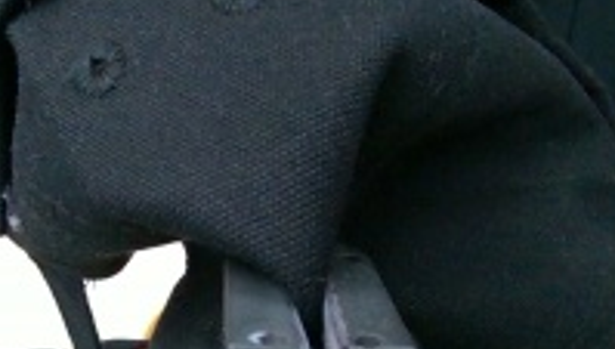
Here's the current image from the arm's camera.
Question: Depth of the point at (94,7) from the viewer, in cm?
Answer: 9.4 cm.

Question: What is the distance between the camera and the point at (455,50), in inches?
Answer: 3.7 in.

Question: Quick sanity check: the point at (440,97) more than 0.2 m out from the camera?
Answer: No.

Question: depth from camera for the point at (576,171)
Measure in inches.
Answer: 4.7 in.

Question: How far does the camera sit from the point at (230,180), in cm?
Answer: 8.5 cm.

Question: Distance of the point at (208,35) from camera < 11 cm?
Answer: Yes.

